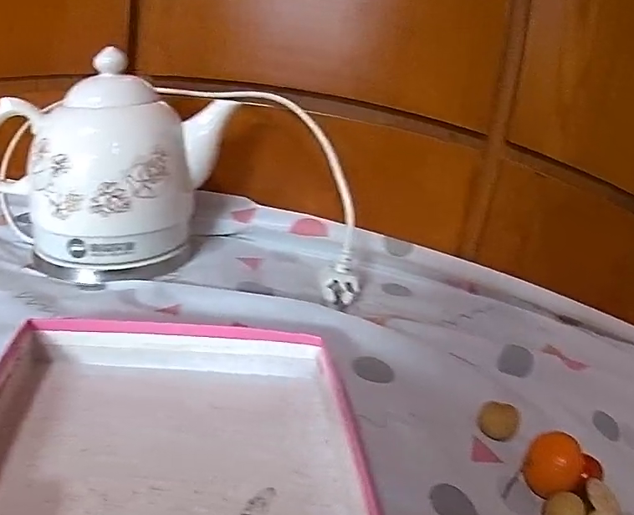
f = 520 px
As for the surface at (549, 28) and the surface at (142, 457), the farther away is the surface at (549, 28).
Depth comparison of the surface at (599, 222) and the surface at (284, 356): the farther is the surface at (599, 222).
When the surface at (113, 292) and the surface at (288, 435) are compared by camera distance, the farther is the surface at (113, 292).
The direct distance between the surface at (142, 457) and the surface at (599, 222) works out to 0.518 m.
The distance from the surface at (288, 435) to the surface at (549, 28) is 0.468 m.
